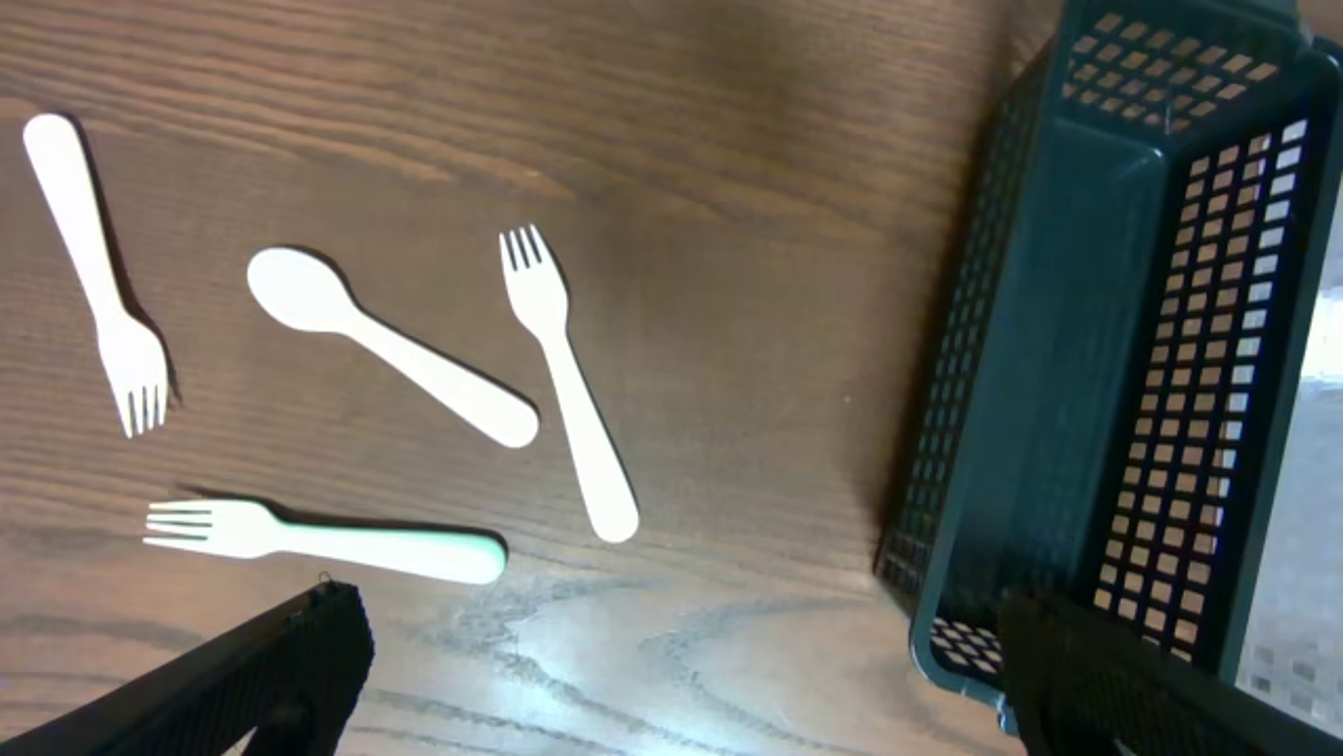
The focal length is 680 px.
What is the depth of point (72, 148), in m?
0.32
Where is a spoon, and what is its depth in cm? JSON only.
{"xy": [301, 292], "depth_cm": 32.7}
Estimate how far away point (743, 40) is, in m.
0.35
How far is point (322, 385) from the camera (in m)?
0.33
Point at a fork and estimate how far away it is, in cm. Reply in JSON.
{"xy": [129, 343], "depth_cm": 32.0}
